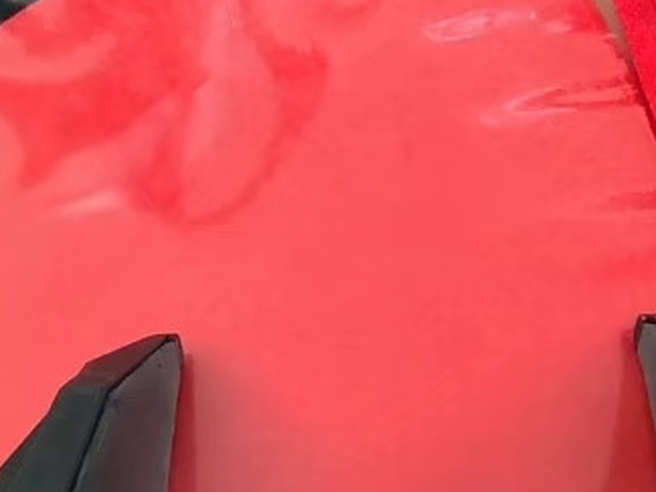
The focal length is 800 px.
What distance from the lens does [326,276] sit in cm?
13.0

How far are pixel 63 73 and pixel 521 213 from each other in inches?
3.63

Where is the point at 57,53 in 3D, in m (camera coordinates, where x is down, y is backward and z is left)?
(-0.038, -0.163, 0.053)

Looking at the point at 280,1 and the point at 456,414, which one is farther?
the point at 280,1

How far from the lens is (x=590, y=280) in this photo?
0.403ft

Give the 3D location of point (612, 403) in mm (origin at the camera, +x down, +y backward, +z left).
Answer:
(23, -113, -41)

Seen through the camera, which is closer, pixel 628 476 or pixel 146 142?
pixel 628 476

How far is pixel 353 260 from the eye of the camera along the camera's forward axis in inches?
5.17

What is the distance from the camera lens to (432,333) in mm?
123

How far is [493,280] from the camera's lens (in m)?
0.126

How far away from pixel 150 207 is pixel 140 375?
4.4cm

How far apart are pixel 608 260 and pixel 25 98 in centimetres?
11.1

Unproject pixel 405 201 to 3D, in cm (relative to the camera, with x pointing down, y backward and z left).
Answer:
(-0.7, -13.6, -1.3)

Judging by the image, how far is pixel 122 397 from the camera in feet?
0.321

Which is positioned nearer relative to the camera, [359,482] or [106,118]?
[359,482]

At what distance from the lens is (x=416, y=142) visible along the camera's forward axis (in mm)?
142

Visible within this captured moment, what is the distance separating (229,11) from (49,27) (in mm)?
37

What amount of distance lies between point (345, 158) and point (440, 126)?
0.018 m

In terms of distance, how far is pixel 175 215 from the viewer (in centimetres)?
14.0

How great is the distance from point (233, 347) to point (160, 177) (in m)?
0.037

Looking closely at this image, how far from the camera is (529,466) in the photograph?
110 millimetres
